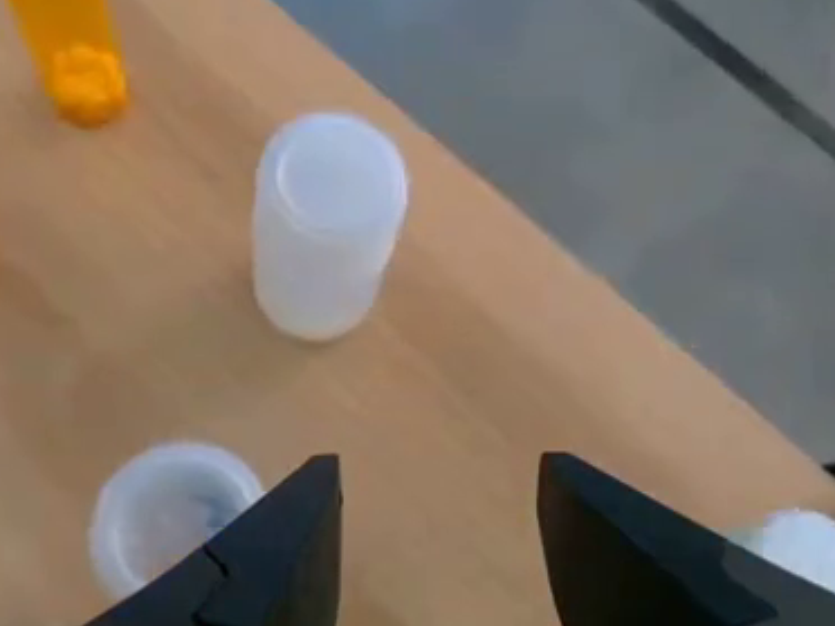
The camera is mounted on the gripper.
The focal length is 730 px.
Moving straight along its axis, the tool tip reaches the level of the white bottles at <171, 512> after 2 cm.
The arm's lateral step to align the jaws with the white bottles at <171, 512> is 5 cm left.
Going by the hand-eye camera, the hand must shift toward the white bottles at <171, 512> down.
